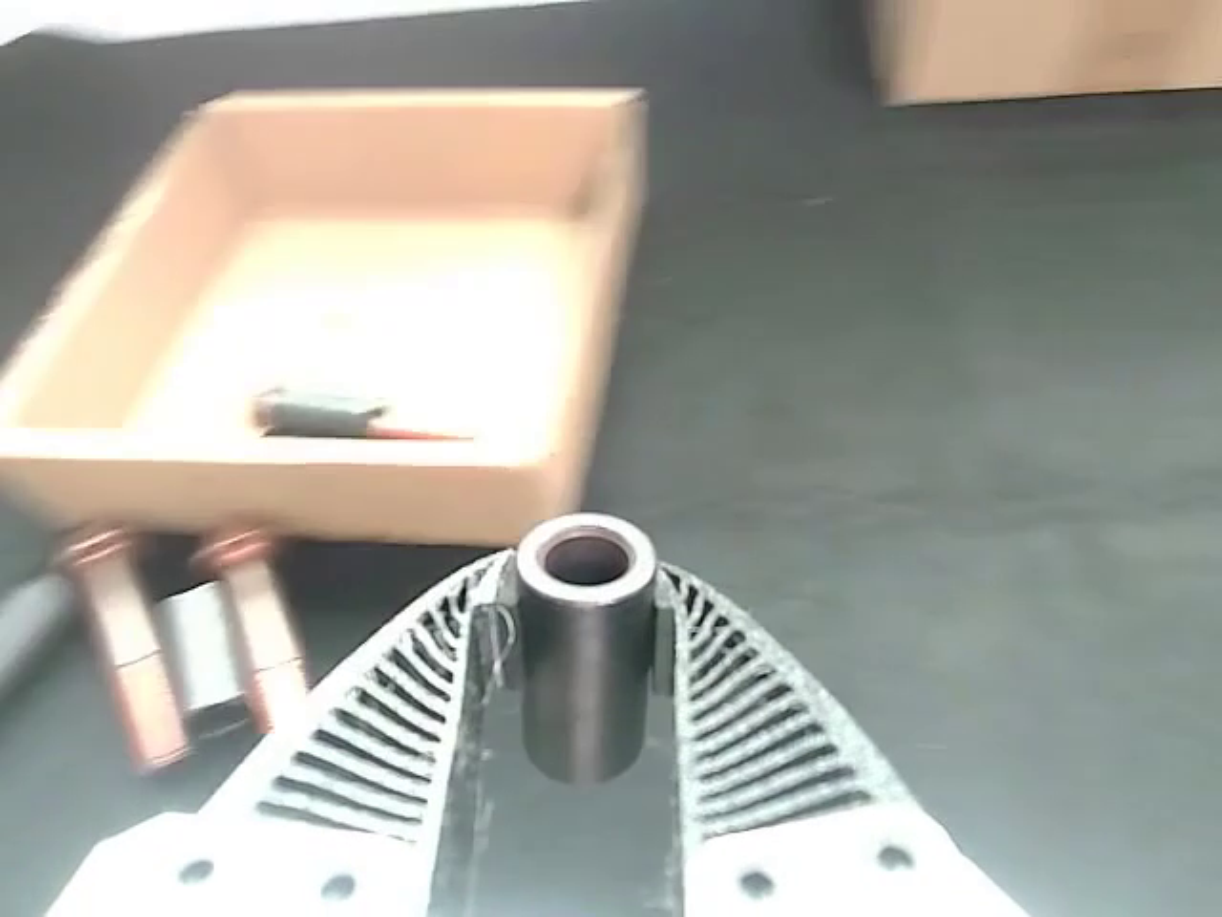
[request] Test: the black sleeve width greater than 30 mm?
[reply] No.
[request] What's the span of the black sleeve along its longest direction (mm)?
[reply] 41 mm.
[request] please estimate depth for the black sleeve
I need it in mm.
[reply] 113 mm.
